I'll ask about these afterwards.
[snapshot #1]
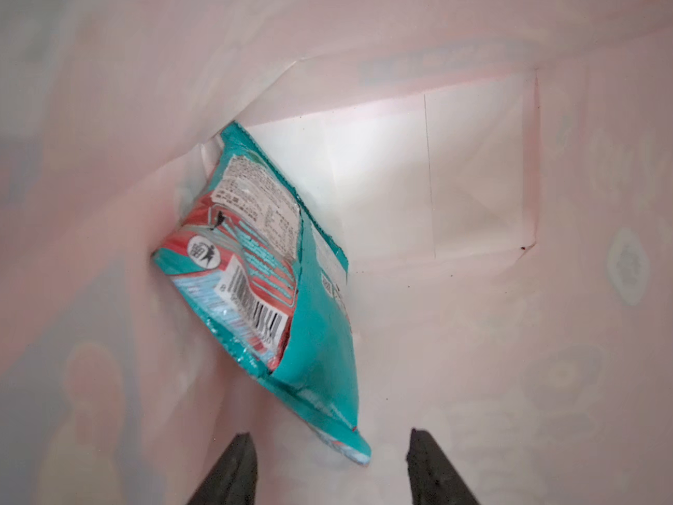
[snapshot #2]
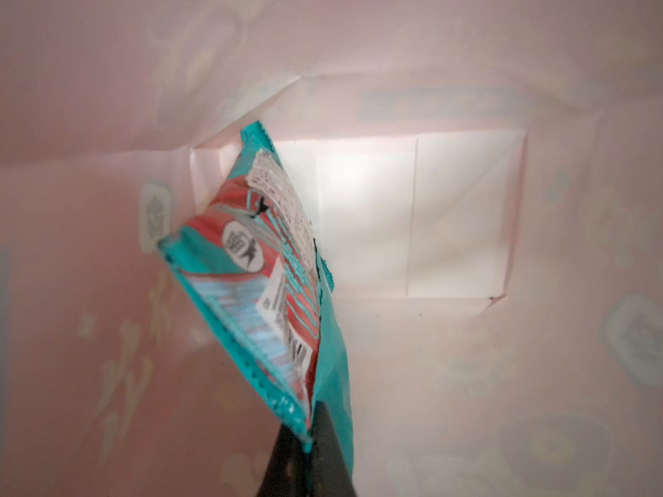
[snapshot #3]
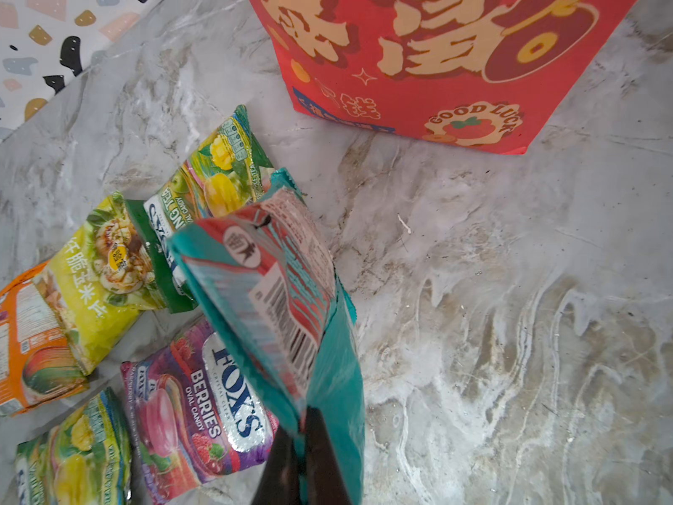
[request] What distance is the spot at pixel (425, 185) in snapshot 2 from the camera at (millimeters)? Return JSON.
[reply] {"estimate_mm": 224}
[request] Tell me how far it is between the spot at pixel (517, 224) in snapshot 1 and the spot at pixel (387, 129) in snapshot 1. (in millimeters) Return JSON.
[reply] {"estimate_mm": 127}
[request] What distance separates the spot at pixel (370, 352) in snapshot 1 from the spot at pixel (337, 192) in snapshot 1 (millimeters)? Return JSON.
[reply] {"estimate_mm": 121}
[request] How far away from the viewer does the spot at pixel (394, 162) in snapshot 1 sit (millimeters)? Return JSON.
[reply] {"estimate_mm": 278}
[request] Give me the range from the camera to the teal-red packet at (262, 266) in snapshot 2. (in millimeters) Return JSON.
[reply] {"estimate_mm": 77}
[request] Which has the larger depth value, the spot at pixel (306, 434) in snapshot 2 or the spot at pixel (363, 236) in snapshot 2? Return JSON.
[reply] {"estimate": "spot at pixel (363, 236) in snapshot 2"}
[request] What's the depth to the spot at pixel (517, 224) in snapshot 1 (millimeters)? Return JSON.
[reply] {"estimate_mm": 281}
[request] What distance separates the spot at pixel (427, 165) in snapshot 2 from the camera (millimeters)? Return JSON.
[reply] {"estimate_mm": 219}
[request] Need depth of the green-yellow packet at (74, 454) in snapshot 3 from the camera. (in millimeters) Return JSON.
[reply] {"estimate_mm": 245}
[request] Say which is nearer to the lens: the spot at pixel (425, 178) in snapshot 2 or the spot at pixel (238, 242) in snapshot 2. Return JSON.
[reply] {"estimate": "spot at pixel (238, 242) in snapshot 2"}
